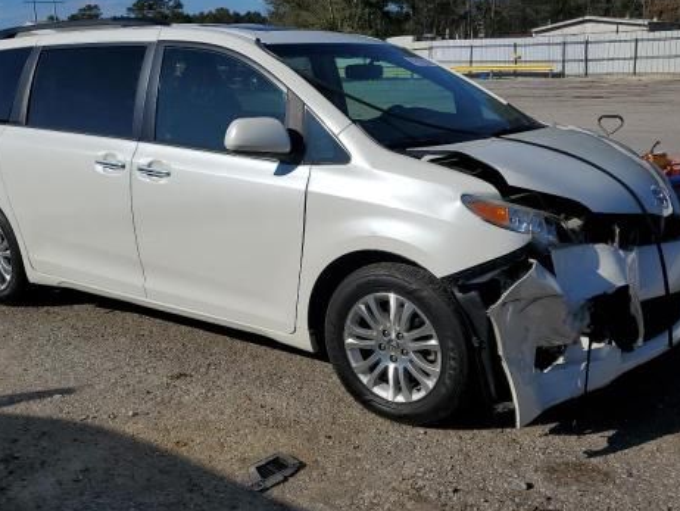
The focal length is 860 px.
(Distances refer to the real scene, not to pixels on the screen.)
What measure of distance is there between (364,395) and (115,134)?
2.13 m

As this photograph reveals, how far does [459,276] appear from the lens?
12.0 feet

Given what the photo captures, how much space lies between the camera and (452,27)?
77.1m

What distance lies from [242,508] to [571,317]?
5.05 ft

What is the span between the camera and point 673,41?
133 ft

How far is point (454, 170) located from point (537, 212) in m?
0.42

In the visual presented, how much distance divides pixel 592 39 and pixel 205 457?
140ft

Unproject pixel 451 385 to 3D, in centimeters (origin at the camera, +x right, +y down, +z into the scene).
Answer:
(48, 56, 376)

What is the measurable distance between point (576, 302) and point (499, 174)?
27.7 inches

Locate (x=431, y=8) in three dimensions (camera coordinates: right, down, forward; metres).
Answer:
(7.80, -20.98, 72.63)

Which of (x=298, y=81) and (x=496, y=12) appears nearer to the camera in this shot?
(x=298, y=81)

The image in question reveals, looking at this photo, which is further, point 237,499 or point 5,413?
point 5,413

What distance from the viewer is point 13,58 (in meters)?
5.71

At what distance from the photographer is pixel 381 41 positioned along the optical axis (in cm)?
537

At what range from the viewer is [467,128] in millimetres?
4643

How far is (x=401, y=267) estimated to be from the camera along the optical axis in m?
3.85

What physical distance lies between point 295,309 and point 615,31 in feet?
154

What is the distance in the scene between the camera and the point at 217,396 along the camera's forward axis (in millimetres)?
4416

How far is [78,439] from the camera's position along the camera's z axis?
13.0ft

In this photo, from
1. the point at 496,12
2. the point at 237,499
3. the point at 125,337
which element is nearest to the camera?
the point at 237,499

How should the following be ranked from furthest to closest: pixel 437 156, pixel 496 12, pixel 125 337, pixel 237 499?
1. pixel 496 12
2. pixel 125 337
3. pixel 437 156
4. pixel 237 499

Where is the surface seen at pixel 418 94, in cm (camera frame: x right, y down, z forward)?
(45, -93, 496)
